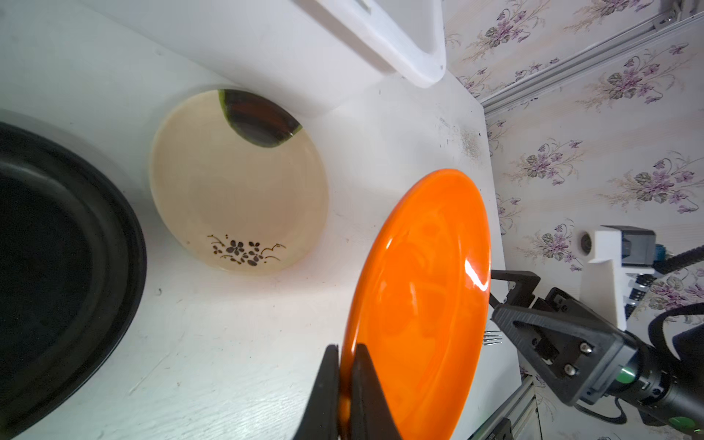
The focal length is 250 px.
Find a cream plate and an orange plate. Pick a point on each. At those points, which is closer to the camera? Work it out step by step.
Cream plate: pixel (238, 180), depth ≈ 21.8 cm
Orange plate: pixel (419, 309), depth ≈ 15.2 cm
Depths: 15.2 < 21.8
Closer to the camera: orange plate
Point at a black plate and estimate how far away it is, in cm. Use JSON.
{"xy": [72, 240], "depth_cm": 14.5}
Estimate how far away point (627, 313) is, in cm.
22.6
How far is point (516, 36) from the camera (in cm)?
58.1
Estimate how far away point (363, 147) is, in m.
0.340
